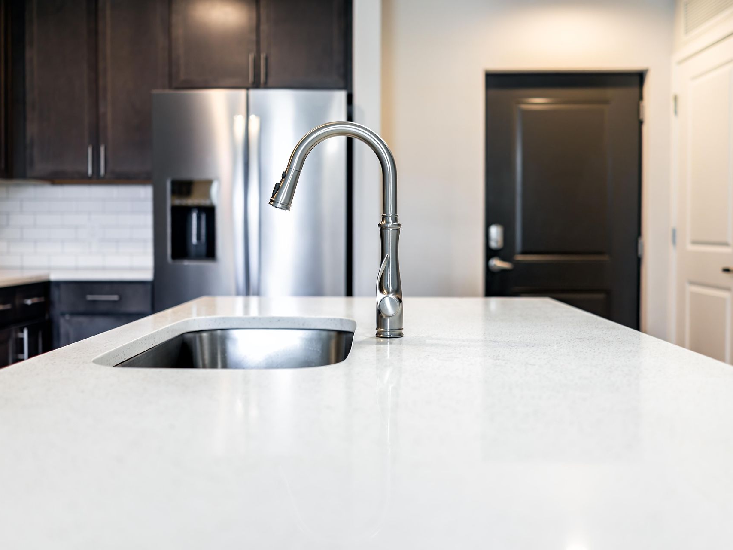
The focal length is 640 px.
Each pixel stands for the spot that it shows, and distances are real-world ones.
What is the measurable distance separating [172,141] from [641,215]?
247 cm

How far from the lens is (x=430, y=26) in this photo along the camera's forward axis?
341 centimetres

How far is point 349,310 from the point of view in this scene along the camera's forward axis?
1547 millimetres

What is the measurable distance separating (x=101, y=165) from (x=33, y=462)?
122 inches

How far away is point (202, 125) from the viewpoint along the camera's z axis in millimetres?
2989

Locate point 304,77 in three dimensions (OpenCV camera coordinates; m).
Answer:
(-0.31, -0.99, 3.18)

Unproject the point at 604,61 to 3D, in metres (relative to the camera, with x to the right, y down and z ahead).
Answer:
(1.28, -1.14, 3.40)

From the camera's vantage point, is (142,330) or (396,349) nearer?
(396,349)

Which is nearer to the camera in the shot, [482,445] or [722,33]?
[482,445]

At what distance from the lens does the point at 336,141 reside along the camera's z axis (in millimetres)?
2993

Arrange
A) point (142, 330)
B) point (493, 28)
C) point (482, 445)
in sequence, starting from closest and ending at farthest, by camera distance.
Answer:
point (482, 445), point (142, 330), point (493, 28)

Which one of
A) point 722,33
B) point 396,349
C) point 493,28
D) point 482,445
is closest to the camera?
point 482,445

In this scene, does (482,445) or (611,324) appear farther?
(611,324)

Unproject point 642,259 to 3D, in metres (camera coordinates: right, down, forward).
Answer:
(1.49, -0.08, 3.43)

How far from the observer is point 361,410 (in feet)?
2.15

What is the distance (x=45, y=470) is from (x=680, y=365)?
2.61ft

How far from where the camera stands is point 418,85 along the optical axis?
135 inches

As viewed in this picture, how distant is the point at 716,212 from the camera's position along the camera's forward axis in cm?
292

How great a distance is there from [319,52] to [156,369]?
8.65 feet

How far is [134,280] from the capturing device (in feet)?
10.1

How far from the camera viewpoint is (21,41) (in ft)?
10.8

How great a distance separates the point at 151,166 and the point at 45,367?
2.57 m

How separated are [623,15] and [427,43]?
3.44ft
